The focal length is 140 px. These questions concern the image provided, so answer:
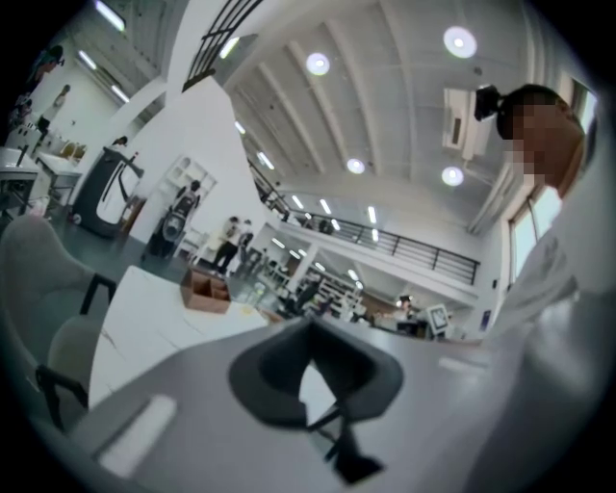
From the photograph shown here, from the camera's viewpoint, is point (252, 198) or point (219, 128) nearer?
point (219, 128)

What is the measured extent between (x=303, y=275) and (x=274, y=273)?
3.057 metres

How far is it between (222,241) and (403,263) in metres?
4.717

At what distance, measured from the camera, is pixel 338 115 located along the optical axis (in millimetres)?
3918

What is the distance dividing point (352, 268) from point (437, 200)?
4.183 meters

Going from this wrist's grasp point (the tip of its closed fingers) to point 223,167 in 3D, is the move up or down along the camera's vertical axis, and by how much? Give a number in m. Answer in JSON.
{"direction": "up", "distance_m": 1.924}

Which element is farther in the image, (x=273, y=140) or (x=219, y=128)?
(x=273, y=140)

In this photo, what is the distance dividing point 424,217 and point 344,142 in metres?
4.044

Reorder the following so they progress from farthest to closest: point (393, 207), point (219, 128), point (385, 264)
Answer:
point (393, 207) → point (385, 264) → point (219, 128)

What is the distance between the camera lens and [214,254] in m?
3.410

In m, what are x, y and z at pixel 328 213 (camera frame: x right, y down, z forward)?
(1.229, -2.111, 8.712)

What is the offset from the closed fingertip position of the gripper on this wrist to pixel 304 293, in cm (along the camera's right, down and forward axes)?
(-8.8, 85.7, 271.2)

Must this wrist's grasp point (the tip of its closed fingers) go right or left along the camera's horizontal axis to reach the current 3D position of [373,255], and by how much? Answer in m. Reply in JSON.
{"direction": "right", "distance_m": 1.835}

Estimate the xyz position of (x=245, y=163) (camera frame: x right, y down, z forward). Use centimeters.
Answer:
(-159.1, -214.9, 322.1)

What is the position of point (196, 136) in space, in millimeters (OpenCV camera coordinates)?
(-2314, -2313, 2113)

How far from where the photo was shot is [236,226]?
3607 mm

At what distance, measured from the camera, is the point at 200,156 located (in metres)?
2.346

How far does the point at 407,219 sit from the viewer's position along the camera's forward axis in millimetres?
4219

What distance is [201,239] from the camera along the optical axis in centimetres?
297.1

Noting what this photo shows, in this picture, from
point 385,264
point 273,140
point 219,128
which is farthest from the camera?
point 273,140

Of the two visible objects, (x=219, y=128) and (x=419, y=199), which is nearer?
(x=219, y=128)

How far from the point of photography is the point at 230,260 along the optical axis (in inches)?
137.49

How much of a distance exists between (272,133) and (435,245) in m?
7.579

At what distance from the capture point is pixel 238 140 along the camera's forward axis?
111.28 inches

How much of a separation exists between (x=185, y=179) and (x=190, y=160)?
40.7 centimetres

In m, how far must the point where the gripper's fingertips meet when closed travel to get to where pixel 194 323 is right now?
0.532

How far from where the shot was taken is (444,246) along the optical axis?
129.99 inches
